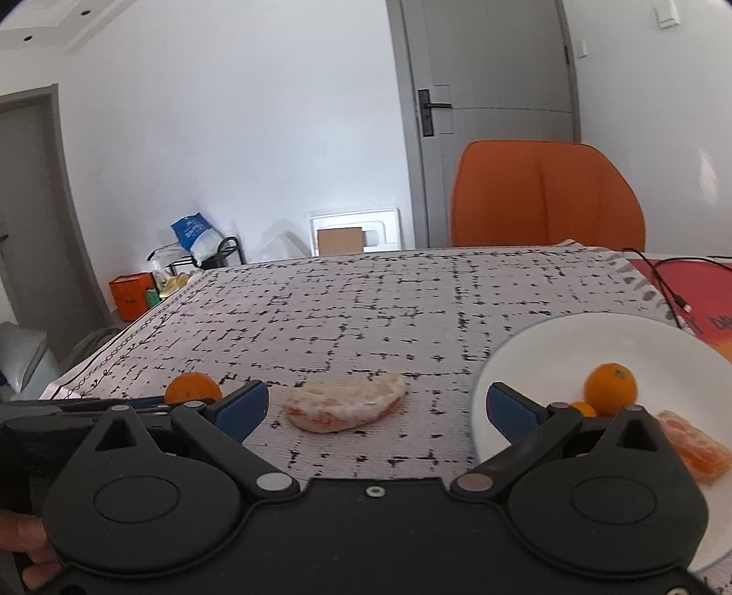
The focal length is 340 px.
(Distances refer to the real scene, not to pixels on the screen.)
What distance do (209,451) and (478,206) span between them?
0.653 meters

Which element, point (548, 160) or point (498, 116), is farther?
point (498, 116)

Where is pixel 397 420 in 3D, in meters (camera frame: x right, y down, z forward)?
(0.014, 0.077, 0.213)

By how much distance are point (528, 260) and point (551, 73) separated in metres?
1.444

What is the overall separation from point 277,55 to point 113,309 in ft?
7.401

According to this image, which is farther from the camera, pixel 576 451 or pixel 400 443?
pixel 400 443

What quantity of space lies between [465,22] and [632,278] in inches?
60.02

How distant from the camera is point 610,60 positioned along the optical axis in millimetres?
824

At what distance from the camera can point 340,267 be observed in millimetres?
470

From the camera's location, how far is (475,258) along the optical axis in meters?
0.439

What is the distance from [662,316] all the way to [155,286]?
2.416m

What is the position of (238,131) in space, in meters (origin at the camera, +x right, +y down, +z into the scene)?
(-0.737, -0.915, 1.564)

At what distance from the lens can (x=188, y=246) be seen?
1.674 meters

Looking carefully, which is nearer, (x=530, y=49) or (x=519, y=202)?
(x=519, y=202)

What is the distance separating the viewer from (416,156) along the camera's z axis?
59.26 inches

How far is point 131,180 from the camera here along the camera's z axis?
5.758 feet

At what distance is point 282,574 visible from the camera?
0.035 m

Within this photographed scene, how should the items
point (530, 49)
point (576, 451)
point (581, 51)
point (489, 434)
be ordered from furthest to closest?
point (530, 49) > point (581, 51) > point (489, 434) > point (576, 451)

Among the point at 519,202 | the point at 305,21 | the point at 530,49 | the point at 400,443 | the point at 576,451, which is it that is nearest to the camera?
the point at 576,451

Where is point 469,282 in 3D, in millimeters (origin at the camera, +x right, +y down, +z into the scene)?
(103, -22, 369)

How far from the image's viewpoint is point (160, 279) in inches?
74.05

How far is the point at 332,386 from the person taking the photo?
23.5 centimetres

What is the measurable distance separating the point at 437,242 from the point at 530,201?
102.1cm
